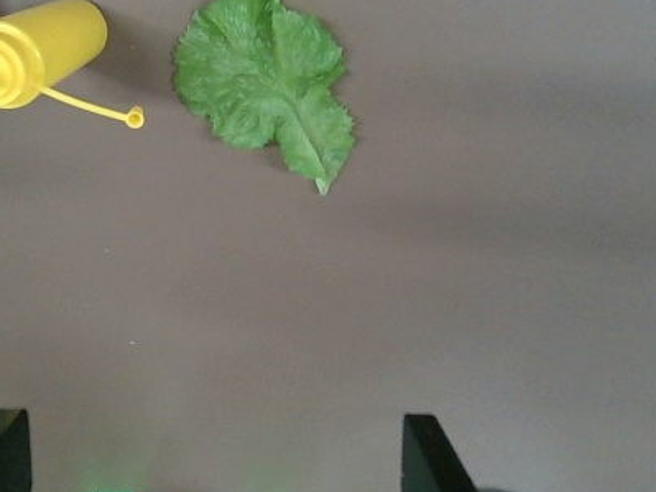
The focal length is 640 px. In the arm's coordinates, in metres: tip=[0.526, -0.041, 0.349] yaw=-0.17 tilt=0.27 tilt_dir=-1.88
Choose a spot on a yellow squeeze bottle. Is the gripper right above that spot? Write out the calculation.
Yellow squeeze bottle: at (30, 51)
Spot straight below the gripper: (261, 109)
Offset right in the image ≈ -0.119 m
Offset up in the image ≈ 0.063 m
Image right, in the arm's axes = (cos(yaw), sin(yaw)) = (cos(-0.17), sin(-0.17)) = (0.986, -0.169)
Image up, in the arm's axes = (-sin(yaw), cos(yaw)) = (0.169, 0.986)
Move = offset right * image right + offset up * image up = -0.119 * (0.986, -0.169) + 0.063 * (0.169, 0.986) = (-0.107, 0.082) m
Goal = tip + move = (0.526, -0.041) + (-0.107, 0.082) = (0.419, 0.041) m
Length of the move = sqrt((-0.107)^2 + 0.082^2) = 0.135 m
Lined up (within 0.02 m)? 0.135 >= 0.02, so no
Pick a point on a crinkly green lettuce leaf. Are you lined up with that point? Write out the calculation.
Crinkly green lettuce leaf: at (263, 79)
Spot straight below the gripper: (261, 109)
Offset right in the image ≈ 0.001 m
Offset up in the image ≈ 0.022 m
Image right, in the arm's axes = (cos(yaw), sin(yaw)) = (cos(-0.17), sin(-0.17)) = (0.986, -0.169)
Image up, in the arm's axes = (-sin(yaw), cos(yaw)) = (0.169, 0.986)
Move = offset right * image right + offset up * image up = 0.001 * (0.986, -0.169) + 0.022 * (0.169, 0.986) = (0.005, 0.022) m
Goal = tip + move = (0.526, -0.041) + (0.005, 0.022) = (0.531, -0.019) m
Length of the move = sqrt(0.005^2 + 0.022^2) = 0.023 m
Lined up (within 0.02 m)? 0.023 >= 0.02, so no
